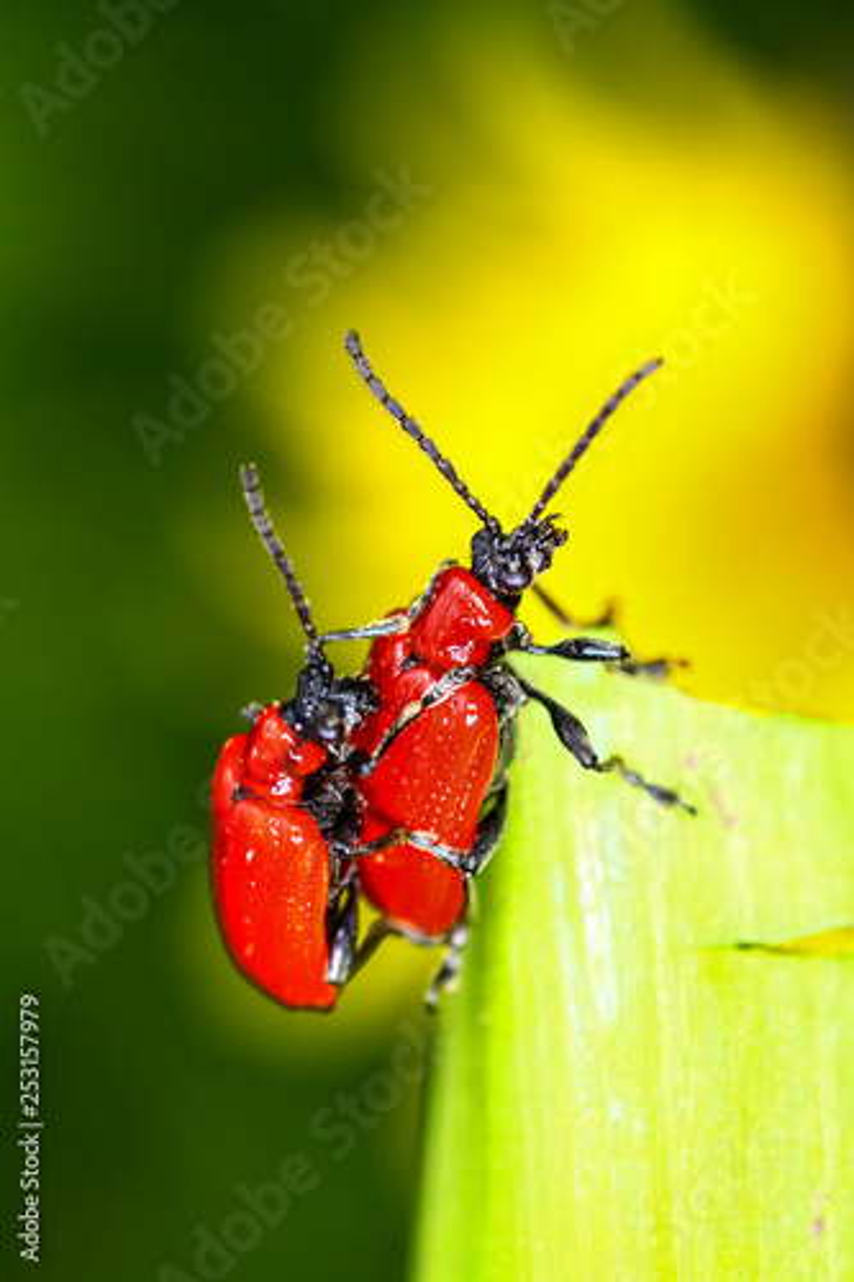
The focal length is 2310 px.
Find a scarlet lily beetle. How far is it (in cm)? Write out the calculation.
Location: (462, 706)
Edge pixels: (432, 998), (642, 367)
Size in the image = sqrt((642 - 432)^2 + (998 - 367)^2) = 665 px
True size: about 1.2 cm
Depth = focal length * true size / size in the image = 2310 * 1.2 / 665 = 4.2 cm
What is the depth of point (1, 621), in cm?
4.2
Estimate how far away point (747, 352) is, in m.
0.051
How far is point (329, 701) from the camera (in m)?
0.040
